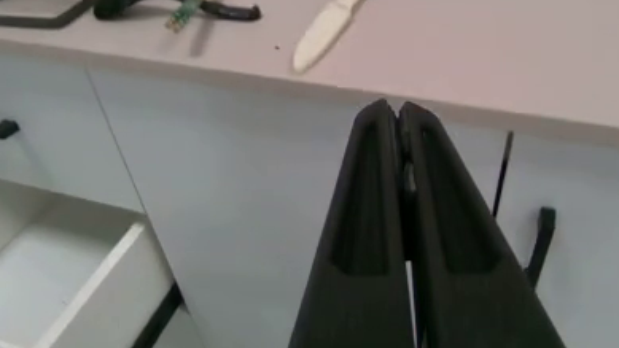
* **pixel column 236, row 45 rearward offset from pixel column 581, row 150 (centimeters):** 8.1
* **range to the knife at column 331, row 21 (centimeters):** 45.0
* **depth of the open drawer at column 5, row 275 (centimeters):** 82.8
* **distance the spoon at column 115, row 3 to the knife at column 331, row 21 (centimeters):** 21.2
